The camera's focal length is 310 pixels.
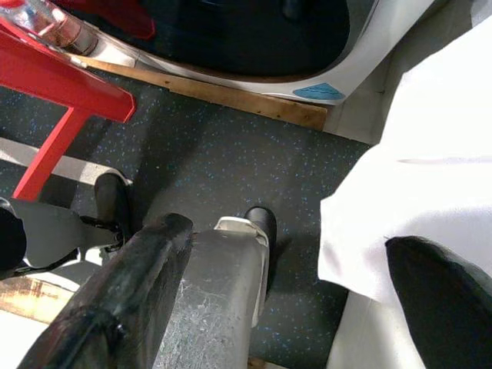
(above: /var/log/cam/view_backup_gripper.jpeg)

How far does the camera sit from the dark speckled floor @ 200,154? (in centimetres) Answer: I'd say 65.2 cm.
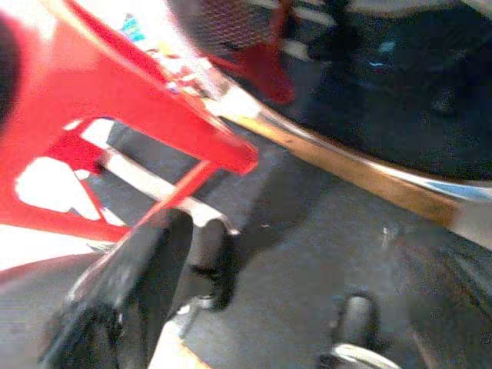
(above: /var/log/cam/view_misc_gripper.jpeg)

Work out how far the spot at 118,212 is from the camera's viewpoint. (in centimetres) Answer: It's 79.8 cm away.
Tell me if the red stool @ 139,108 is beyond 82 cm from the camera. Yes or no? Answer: no
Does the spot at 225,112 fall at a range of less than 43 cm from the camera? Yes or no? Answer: no
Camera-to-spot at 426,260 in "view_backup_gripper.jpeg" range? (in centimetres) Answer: Maybe 8.1 cm.
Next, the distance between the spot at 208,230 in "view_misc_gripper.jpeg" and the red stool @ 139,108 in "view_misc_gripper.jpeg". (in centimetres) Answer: Best guess: 35.9 cm.
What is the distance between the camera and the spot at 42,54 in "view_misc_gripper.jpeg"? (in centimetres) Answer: The depth is 29.7 cm.
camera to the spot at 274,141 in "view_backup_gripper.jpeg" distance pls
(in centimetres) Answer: It's 63.9 cm away.
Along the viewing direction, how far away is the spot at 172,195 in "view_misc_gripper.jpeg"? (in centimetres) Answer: Somewhere near 59.1 cm.
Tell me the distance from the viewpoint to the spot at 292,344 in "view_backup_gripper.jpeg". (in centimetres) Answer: The camera is 61.7 cm from the spot at 292,344 in "view_backup_gripper.jpeg".
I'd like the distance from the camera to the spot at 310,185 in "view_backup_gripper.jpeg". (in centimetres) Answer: It's 62.7 cm away.
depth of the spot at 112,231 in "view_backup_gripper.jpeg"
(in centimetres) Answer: Around 58.4 cm.
